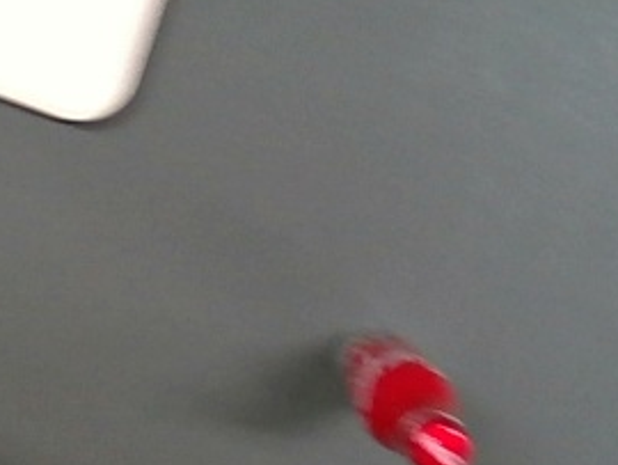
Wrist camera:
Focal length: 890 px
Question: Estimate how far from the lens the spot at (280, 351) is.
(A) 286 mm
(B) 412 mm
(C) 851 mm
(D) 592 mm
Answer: (D)

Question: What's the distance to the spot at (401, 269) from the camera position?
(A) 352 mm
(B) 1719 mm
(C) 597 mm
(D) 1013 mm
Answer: (C)

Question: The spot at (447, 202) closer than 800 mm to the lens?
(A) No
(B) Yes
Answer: (B)

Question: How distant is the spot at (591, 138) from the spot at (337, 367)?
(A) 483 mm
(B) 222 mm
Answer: (B)

